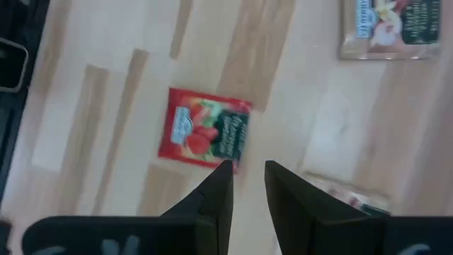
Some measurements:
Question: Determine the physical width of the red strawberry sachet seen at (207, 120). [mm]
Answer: 74mm

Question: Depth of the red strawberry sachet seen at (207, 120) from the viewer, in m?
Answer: 0.207m

